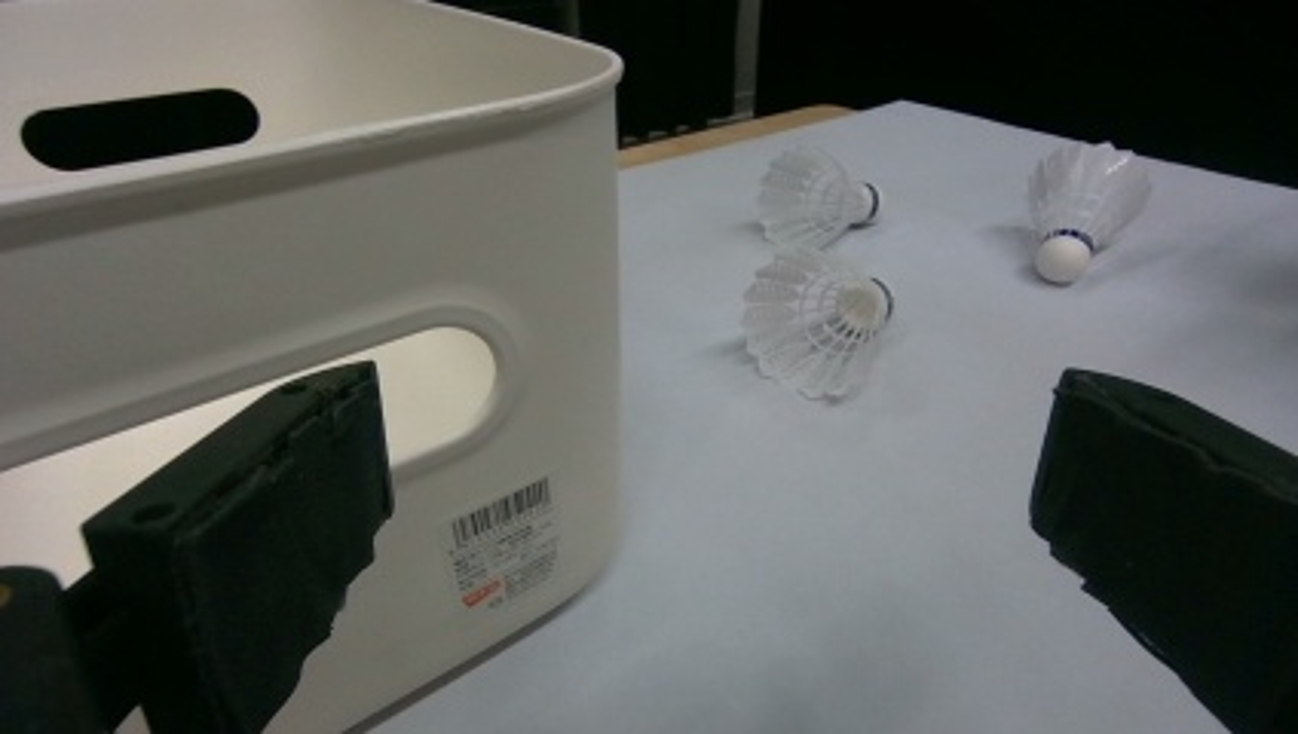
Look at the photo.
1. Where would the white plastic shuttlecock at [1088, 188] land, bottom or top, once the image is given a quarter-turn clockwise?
bottom
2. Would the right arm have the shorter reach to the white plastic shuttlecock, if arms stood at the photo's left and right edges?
yes
